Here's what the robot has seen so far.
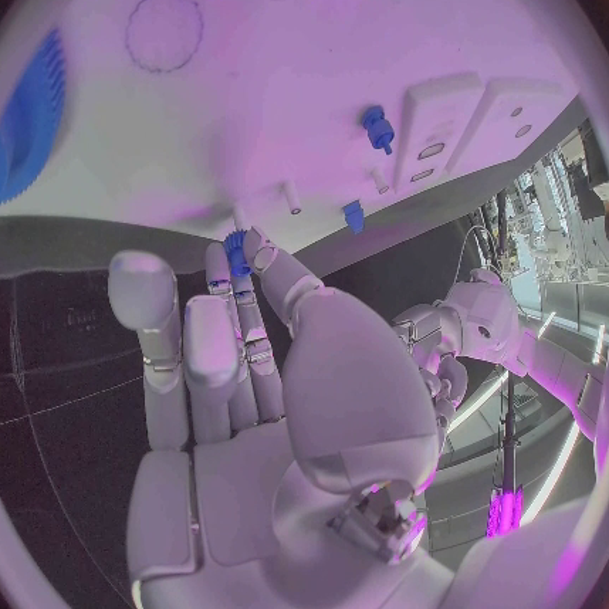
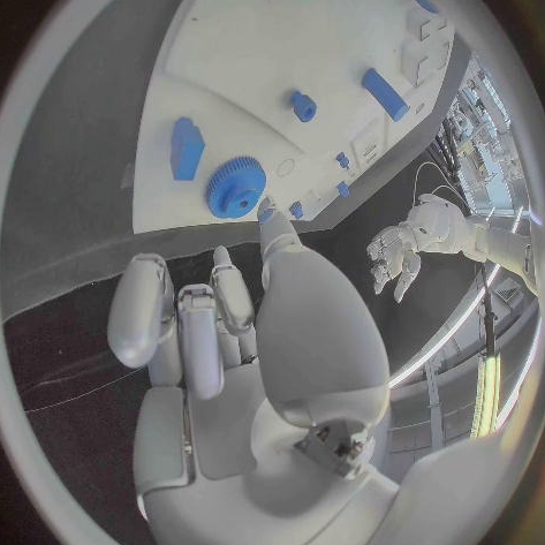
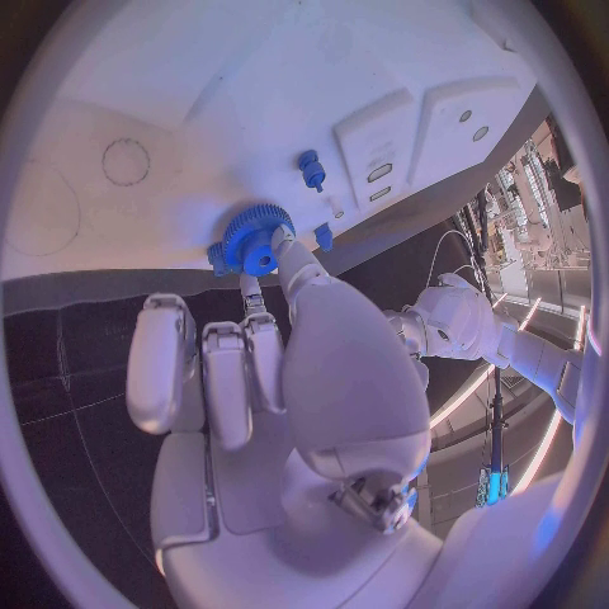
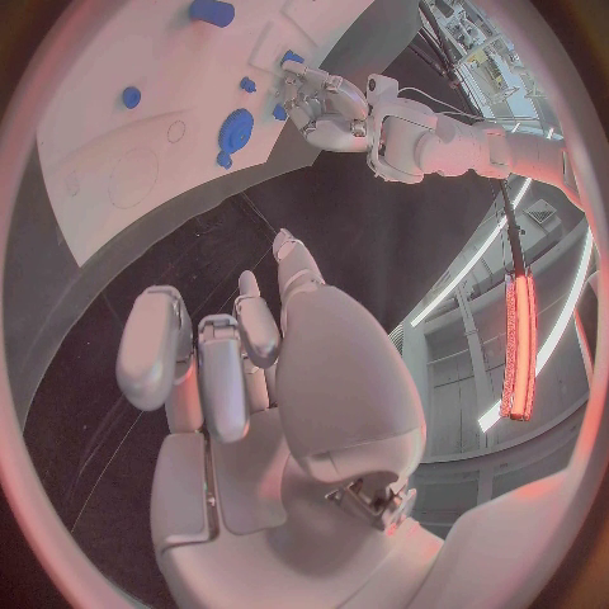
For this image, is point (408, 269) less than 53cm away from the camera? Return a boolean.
False
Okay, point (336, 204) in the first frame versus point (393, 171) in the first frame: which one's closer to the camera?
Point (393, 171) in the first frame
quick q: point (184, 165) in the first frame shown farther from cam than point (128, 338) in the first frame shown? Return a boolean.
False
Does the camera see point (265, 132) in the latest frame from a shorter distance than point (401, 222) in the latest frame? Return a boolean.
True
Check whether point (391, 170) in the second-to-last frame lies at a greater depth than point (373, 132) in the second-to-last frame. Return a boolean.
True
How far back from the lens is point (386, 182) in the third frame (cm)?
Approx. 13.8cm
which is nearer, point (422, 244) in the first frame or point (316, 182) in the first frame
Point (316, 182) in the first frame
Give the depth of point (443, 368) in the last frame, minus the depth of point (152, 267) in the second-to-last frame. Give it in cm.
203.1cm
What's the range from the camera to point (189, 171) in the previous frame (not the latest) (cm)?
Approx. 7.0cm
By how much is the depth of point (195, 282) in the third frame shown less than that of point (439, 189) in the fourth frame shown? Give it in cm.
55.5cm
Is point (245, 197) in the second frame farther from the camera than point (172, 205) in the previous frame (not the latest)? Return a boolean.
True
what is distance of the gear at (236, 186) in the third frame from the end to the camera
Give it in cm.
Approx. 12.4cm
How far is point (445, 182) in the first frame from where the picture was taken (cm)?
Approx. 19.9cm
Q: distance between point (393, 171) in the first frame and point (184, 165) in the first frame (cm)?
Approx. 16.9cm
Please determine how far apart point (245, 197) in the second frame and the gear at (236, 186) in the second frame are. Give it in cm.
Approx. 1.5cm
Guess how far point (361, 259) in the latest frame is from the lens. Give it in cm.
Approx. 106.0cm
